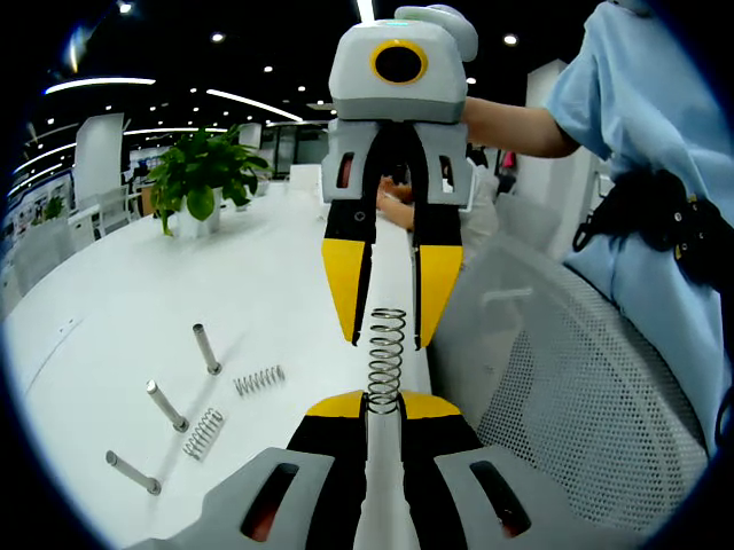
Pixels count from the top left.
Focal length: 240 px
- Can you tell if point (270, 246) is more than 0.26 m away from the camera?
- Yes.
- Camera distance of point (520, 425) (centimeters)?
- 15.4 cm.
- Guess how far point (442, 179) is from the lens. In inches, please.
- 4.6 in.
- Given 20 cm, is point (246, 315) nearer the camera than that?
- No.
